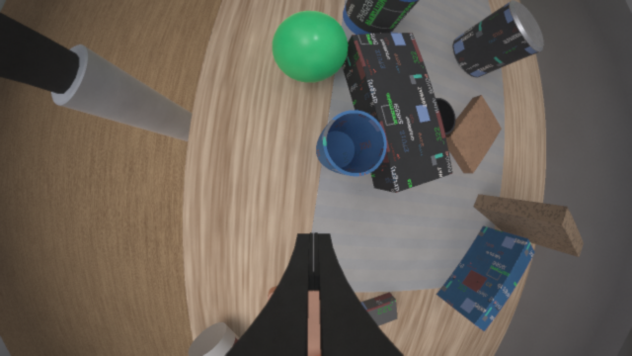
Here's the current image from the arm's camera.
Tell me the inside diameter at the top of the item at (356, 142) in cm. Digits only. 4
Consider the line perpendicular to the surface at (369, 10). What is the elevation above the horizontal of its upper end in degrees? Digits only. 0
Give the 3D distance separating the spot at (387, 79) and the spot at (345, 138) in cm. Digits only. 7
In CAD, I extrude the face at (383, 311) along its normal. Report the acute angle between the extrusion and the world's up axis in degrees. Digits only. 0
